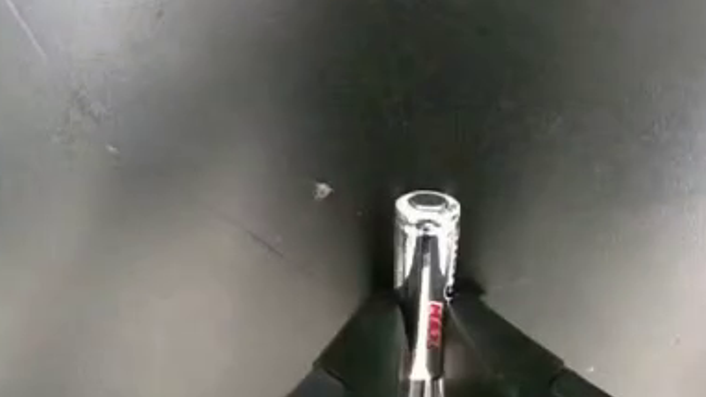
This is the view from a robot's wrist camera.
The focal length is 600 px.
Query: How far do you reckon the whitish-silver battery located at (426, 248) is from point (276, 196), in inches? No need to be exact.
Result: 1 inch
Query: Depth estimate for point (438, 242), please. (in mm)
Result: 93 millimetres
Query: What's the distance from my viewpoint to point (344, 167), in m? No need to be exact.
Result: 0.09 metres
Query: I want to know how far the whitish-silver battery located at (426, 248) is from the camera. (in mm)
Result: 93 millimetres
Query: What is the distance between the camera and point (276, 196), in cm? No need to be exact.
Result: 9 centimetres
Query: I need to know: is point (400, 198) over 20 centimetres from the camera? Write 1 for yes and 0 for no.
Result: 0
